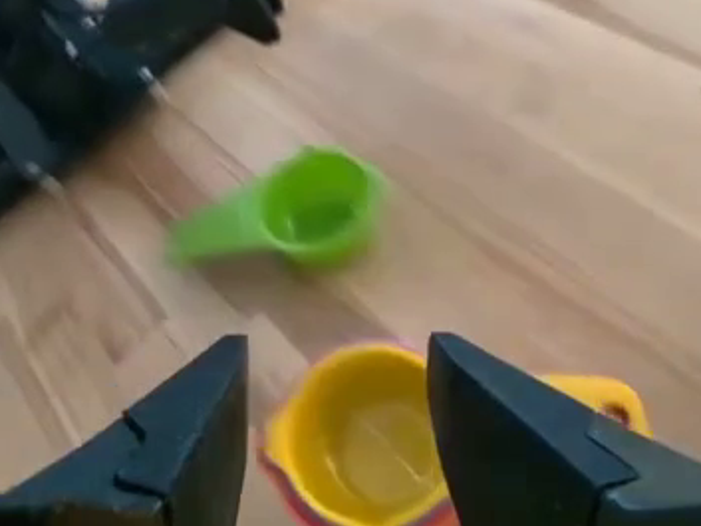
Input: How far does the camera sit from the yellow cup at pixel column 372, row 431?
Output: Roughly 28.6 cm.
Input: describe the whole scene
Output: Two dark gripper fingers reach in from the bottom, on either side of a yellow cup with a handle that has a reddish or pink rim showing beneath it. A green cup with a handle sits further up on the light wood surface, slightly blurred. A dark piece of equipment fills the top left corner.
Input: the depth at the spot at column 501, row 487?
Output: Approximately 8.1 cm.
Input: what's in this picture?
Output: A wrist-camera view of a green scoop-like cup and a yellow cup with a handle, with a reddish rim under the yellow one, on a wooden surface.
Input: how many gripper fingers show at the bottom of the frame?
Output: Two gripper fingers are visible.
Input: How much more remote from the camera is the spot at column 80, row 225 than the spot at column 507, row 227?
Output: Close to 8.6 cm.
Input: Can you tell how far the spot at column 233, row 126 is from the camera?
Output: 44.6 cm from the camera.
